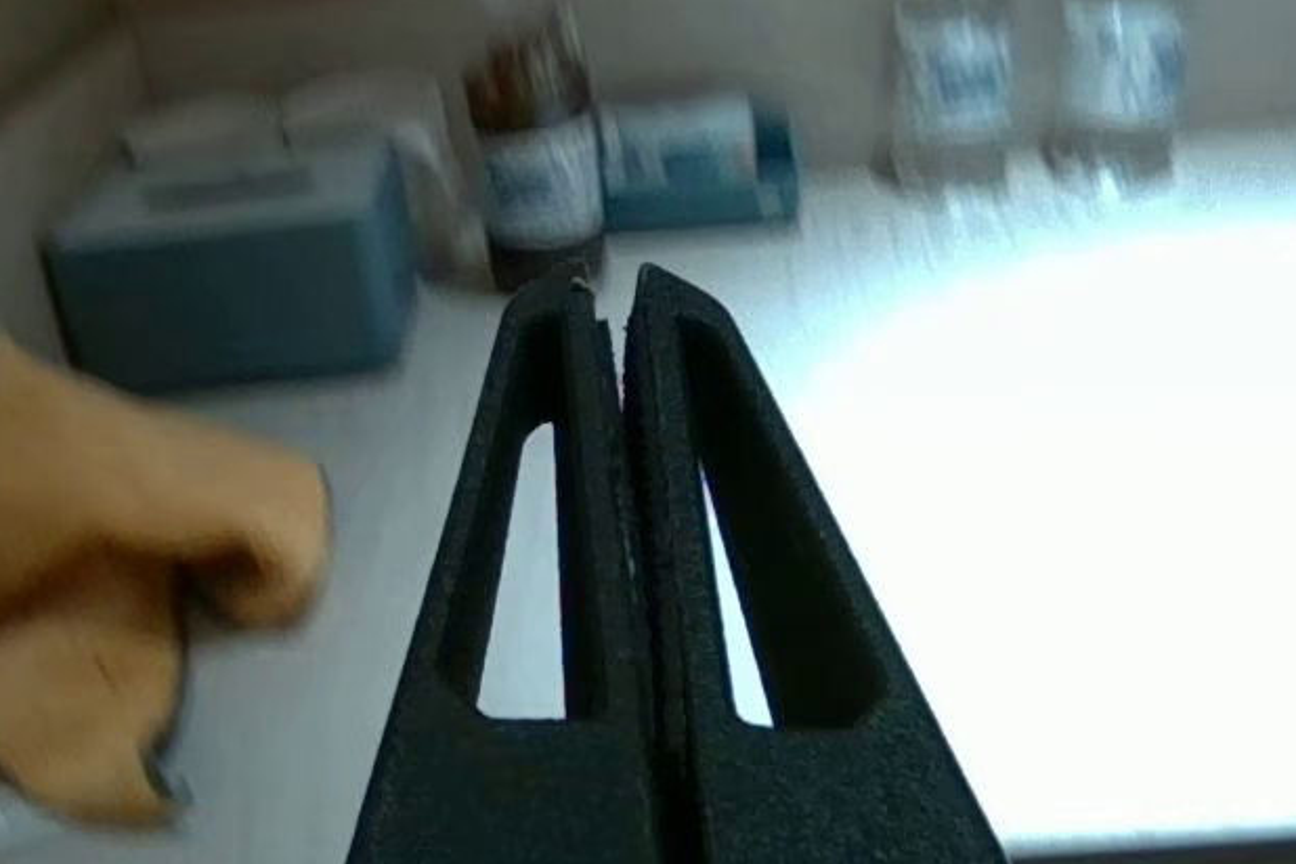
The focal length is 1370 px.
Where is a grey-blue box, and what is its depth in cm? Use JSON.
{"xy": [227, 275], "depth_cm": 64.5}
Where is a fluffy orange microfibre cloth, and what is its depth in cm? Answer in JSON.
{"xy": [124, 510], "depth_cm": 47.2}
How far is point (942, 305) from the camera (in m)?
0.66
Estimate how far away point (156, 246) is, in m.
0.64
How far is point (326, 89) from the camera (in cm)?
81.3
